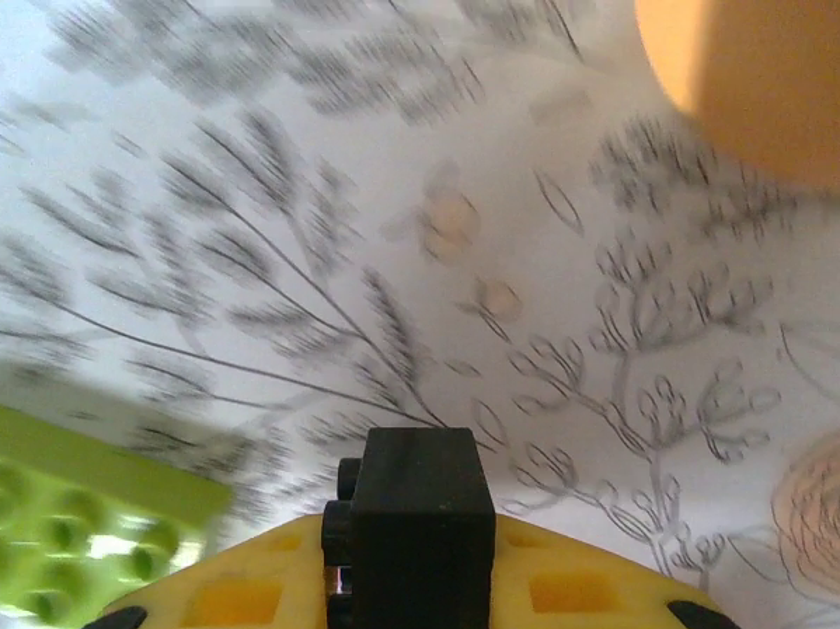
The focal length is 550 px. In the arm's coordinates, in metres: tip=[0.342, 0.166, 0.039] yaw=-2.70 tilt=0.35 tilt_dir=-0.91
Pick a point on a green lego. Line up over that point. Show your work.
Green lego: pixel (65, 521)
Where the gripper would land: (405, 544)
Gap right in the picture ≈ -0.066 m
Gap up in the picture ≈ 0.000 m
Picture right, in the arm's axes = (cos(yaw), sin(yaw)) = (cos(-2.70), sin(-2.70)) = (-0.904, -0.427)
Picture up, in the arm's axes = (-sin(yaw), cos(yaw)) = (0.427, -0.904)
Move = gap right × picture right + gap up × picture up = -0.066 × (-0.904, -0.427) + 0.000 × (0.427, -0.904) = (0.060, 0.028) m
New position = tip + move = (0.342, 0.166) + (0.060, 0.028) = (0.402, 0.194) m
Length of the move = √(0.060² + 0.028²) = 0.066 m
Already lined up (within 0.02 m)? 0.066 ≥ 0.02, so no
